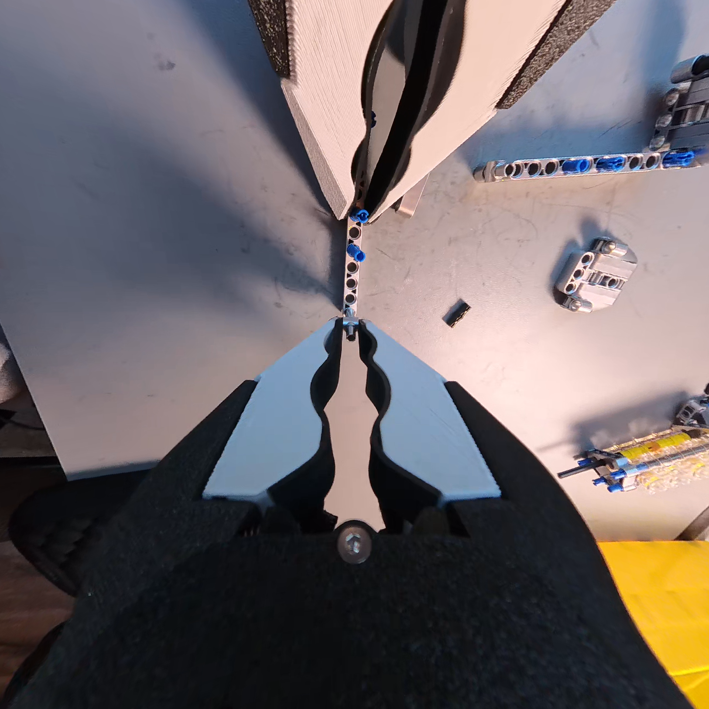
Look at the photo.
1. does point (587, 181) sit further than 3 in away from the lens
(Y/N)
Y
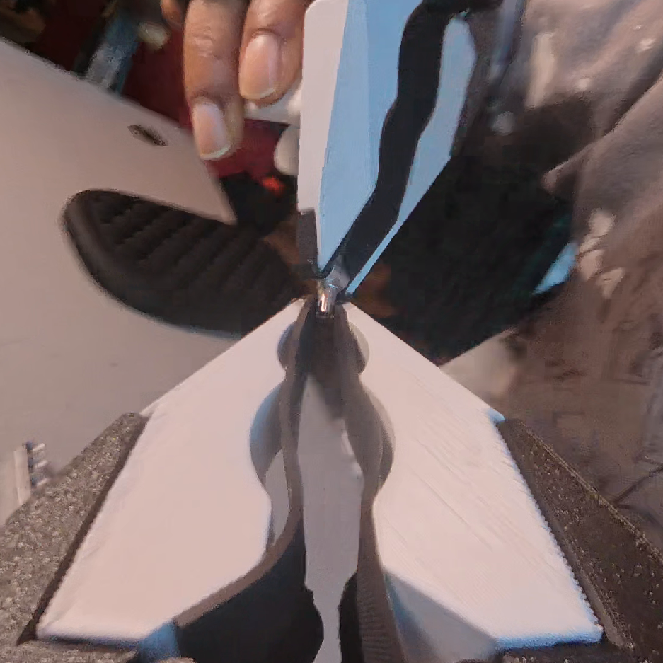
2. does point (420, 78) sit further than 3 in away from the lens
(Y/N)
Y
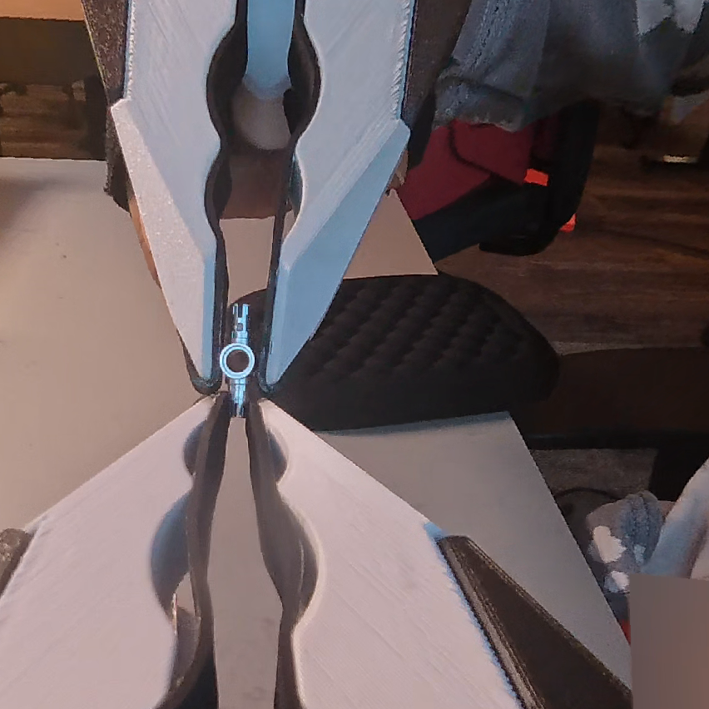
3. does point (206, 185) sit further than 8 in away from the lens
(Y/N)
N
